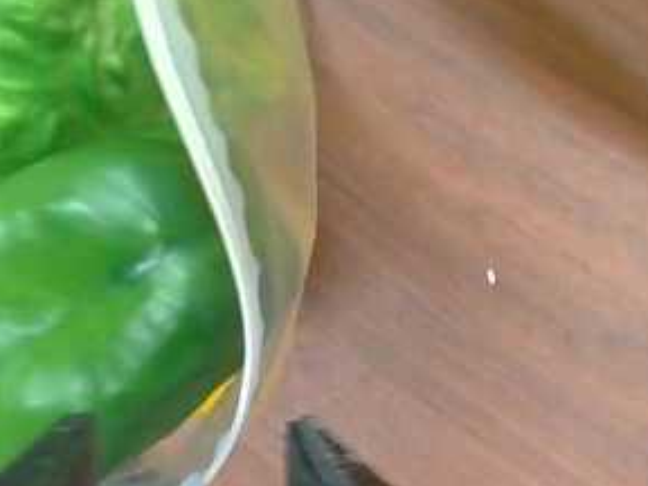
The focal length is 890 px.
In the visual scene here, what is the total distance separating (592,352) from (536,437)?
0.137 ft

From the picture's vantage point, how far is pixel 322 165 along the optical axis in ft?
1.248

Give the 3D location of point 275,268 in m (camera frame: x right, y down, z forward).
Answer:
(-0.010, 0.005, 0.182)

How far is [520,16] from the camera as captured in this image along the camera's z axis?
0.369 metres

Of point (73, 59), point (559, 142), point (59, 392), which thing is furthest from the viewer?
point (559, 142)

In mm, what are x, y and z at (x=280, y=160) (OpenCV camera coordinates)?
(-10, -18, 198)

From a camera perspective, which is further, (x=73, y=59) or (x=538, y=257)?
(x=538, y=257)

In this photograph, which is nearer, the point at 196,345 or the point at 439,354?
the point at 196,345

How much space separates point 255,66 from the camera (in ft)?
0.629

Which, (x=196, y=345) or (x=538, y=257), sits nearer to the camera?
(x=196, y=345)

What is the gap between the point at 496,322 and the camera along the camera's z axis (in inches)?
14.79

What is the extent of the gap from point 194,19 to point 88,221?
4.3 cm

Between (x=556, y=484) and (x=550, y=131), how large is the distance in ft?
0.473

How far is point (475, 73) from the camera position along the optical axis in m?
0.372

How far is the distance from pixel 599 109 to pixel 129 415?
0.262 meters

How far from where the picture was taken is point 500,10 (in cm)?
37.0

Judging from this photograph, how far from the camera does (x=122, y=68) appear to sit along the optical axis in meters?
0.195

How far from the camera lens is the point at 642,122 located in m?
0.366

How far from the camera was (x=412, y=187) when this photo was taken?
0.377 m

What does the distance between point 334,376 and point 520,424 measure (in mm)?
79

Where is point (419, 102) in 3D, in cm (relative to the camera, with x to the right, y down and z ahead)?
(3.7, -5.6, 37.5)

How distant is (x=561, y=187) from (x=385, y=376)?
0.104m

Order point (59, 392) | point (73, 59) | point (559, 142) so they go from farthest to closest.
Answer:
point (559, 142) > point (73, 59) > point (59, 392)
